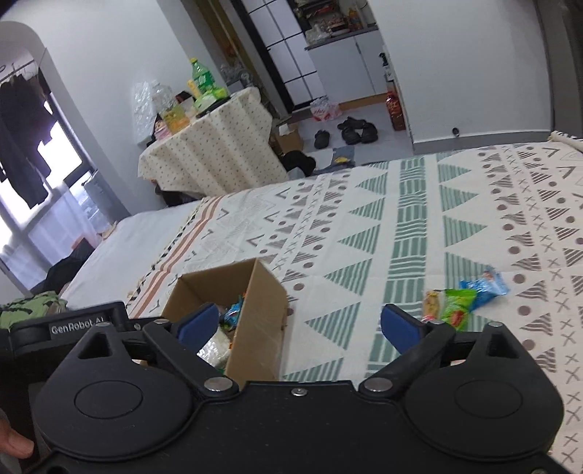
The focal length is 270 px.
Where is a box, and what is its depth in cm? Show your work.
Location: (290, 142)
Edge pixels: (278, 143), (300, 135)
Apparent span = √((300 − 278)² + (143 − 135)²) = 23 px
Actual span ≈ 18.3 cm
Depth = focal length × actual span / apparent span = 270 × 18.3 / 23 = 214.8 cm
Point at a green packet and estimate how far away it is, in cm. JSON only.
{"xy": [450, 306], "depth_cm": 26.5}
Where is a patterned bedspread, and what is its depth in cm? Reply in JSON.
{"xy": [355, 241], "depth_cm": 45.2}
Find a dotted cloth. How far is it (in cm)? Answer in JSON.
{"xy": [223, 154], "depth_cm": 93.7}
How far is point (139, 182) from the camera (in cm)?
156.2
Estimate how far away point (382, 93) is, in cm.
225.7
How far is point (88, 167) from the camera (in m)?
2.205
